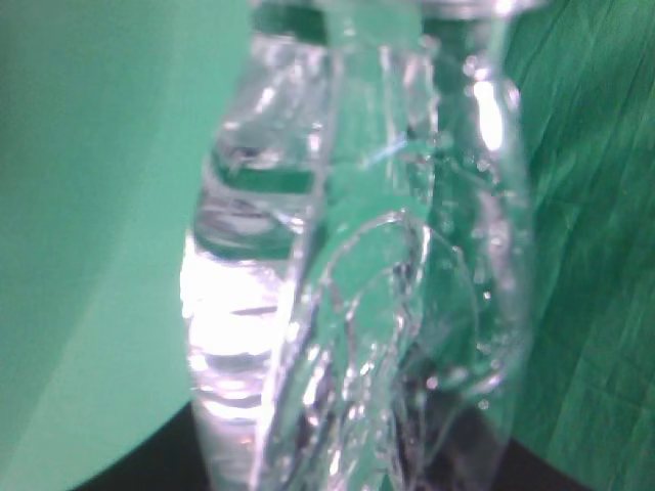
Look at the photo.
At what distance from the camera does the point at <12, 211> appear? Give it in meters. Answer in a sentence.
Answer: The distance between the lens and the point at <12, 211> is 0.153 m.
Is the point at <24, 445> more distant from the camera than 0.4 m?
Answer: No
Report the depth value at the point at <30, 216>. Give it in meters. Answer in a sentence.
Answer: As far as I can tell, the point at <30, 216> is 0.159 m from the camera.
